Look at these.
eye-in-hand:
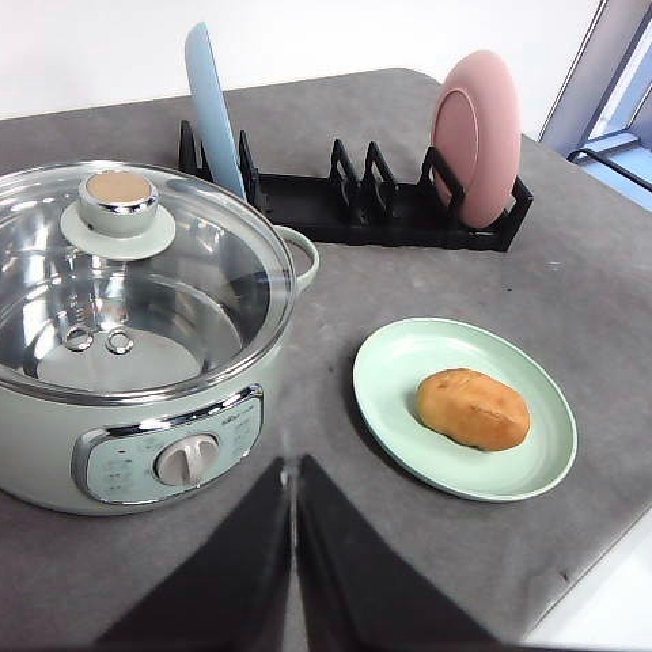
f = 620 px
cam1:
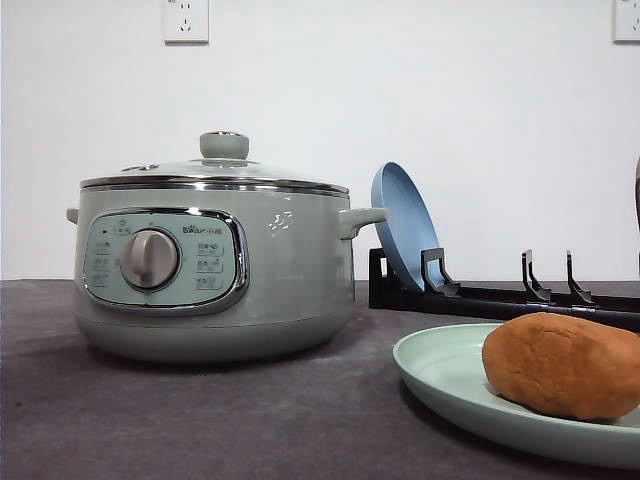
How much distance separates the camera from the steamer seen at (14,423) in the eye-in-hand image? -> 348 mm.
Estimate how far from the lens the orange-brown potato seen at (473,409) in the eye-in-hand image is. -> 509 mm.
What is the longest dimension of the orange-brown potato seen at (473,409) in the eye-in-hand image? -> 94 mm.
